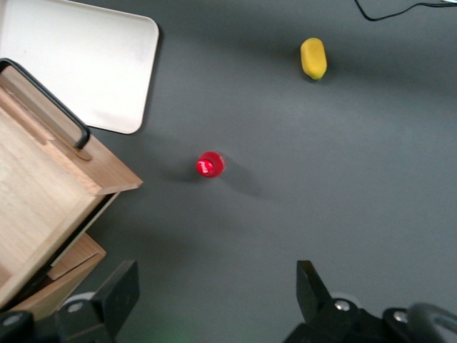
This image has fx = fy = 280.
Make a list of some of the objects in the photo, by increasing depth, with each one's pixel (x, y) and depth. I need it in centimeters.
wooden drawer box: [56, 178], 44.8 cm
red bottle: [210, 164], 46.0 cm
wooden drawer box: [70, 270], 54.6 cm
yellow toy: [313, 53], 57.5 cm
white tray: [98, 61], 63.9 cm

